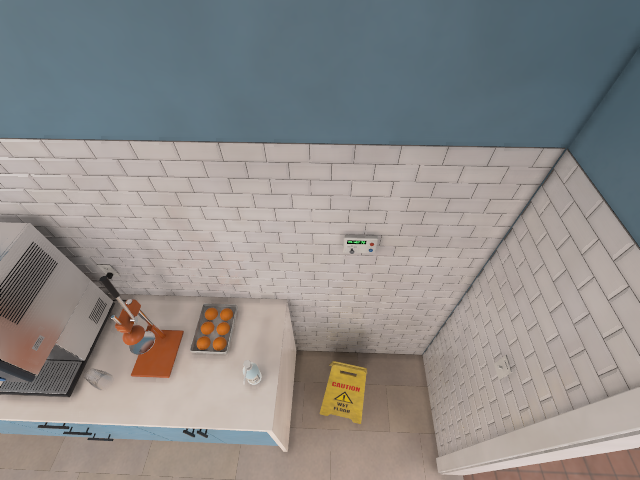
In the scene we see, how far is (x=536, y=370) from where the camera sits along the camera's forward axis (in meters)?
1.165

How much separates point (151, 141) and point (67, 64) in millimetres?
281

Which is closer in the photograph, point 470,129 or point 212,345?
point 470,129

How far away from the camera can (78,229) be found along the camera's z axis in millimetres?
1477

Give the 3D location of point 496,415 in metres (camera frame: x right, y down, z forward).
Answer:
(0.781, 0.777, 1.429)

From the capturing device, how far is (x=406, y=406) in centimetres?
232.9

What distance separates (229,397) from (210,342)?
0.311 metres

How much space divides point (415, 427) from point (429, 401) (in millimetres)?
212

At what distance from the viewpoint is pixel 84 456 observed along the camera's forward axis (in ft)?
7.065

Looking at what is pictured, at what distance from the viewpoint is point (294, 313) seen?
206.5 cm

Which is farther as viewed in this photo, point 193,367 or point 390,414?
point 390,414

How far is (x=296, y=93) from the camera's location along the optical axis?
3.095 ft

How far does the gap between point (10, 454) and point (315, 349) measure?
7.062 ft

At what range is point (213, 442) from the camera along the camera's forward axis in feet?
6.829

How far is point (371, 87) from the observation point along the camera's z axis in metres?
0.921

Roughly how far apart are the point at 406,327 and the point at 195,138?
1.745 m

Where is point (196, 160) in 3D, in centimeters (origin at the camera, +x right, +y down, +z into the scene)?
(-43.8, -28.2, 114.4)

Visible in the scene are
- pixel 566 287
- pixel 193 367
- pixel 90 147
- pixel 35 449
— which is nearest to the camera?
pixel 566 287

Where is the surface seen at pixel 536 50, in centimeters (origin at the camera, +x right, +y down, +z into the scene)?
(55.7, -48.8, 83.1)

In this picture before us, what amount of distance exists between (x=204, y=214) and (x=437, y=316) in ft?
4.962

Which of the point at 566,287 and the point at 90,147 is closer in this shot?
the point at 566,287

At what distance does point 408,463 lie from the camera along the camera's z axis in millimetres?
2118

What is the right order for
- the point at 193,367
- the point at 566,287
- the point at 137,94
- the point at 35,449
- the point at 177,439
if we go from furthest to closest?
the point at 35,449
the point at 177,439
the point at 193,367
the point at 566,287
the point at 137,94
